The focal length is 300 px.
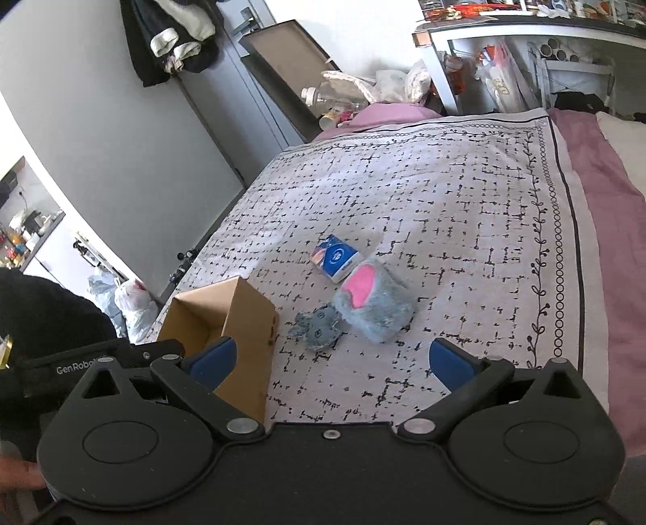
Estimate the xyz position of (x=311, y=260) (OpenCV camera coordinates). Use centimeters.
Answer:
(-3.1, -0.9, 45.0)

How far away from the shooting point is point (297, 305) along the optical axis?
43.5 centimetres

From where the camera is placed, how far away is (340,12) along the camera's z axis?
862 millimetres

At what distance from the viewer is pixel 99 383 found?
6.4cm

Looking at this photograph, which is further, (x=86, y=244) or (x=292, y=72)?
(x=86, y=244)

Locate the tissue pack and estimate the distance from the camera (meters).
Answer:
[335, 257], 0.422 meters

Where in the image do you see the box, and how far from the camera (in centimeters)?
(248, 323), 36.1 centimeters

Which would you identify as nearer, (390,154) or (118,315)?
(390,154)

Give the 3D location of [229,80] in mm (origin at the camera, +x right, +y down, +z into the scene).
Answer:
(-536, -965, 1288)

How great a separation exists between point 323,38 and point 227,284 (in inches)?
44.62

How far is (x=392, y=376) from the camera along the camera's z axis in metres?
0.298

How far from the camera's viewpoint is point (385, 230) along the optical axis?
44.8cm

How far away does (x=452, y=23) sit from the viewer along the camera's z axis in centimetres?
49.1

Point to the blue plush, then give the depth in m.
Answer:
(317, 329), 0.358 m

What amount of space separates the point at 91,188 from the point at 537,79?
1954 millimetres

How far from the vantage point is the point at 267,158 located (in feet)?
5.451

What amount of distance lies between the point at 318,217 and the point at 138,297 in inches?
49.85

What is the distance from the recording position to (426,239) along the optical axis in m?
0.401

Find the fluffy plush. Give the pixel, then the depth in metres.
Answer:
[374, 301], 0.293 metres

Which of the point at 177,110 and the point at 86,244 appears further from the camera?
the point at 177,110

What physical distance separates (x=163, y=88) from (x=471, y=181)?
1.699 meters
